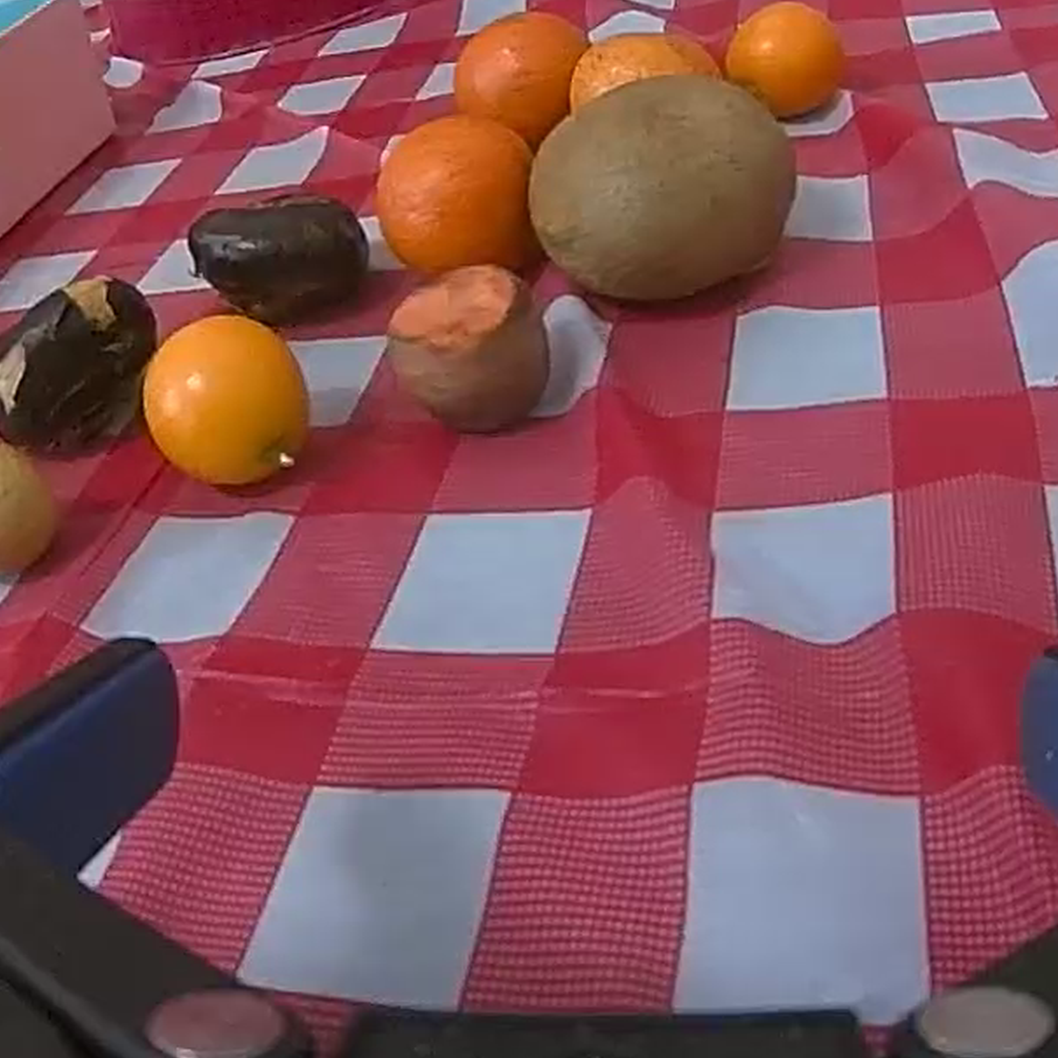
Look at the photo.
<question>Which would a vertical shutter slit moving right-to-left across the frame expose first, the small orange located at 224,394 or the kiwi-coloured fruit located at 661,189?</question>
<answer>The kiwi-coloured fruit.</answer>
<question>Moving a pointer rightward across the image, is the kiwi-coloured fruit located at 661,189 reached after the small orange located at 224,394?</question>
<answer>Yes.</answer>
